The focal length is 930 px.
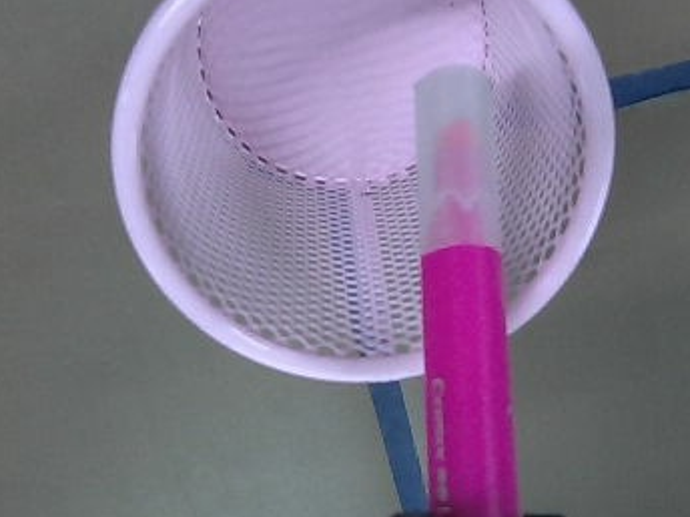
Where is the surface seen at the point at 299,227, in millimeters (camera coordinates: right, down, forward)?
(-11, -8, 236)

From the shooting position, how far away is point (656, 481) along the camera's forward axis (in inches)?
12.99

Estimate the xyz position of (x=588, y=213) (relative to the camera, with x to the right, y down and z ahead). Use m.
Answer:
(0.046, -0.009, 0.174)

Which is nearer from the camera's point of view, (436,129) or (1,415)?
(436,129)

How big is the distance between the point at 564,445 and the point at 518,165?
14.7cm

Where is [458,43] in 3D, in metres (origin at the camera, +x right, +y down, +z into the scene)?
(0.031, -0.058, 0.250)

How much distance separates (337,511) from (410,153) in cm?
13.6

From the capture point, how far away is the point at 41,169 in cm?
26.7

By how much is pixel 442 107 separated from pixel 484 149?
12 mm

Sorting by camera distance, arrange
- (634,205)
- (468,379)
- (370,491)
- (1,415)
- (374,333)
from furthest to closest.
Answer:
(370,491), (1,415), (634,205), (374,333), (468,379)

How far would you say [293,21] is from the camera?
0.24m

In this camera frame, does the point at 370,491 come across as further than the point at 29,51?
Yes

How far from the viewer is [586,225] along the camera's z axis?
175 mm

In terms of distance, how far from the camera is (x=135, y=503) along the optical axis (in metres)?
0.32

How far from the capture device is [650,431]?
0.32m

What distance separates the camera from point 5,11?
24.7 centimetres

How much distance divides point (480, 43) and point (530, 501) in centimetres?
16.9

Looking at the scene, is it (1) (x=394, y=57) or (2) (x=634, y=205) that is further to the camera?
(2) (x=634, y=205)

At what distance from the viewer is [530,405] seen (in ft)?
1.02

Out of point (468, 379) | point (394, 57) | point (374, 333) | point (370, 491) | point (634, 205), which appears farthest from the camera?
point (370, 491)

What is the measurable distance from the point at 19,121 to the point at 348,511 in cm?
16.9

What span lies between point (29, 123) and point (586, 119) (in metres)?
0.16

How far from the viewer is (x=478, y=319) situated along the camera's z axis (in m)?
0.17
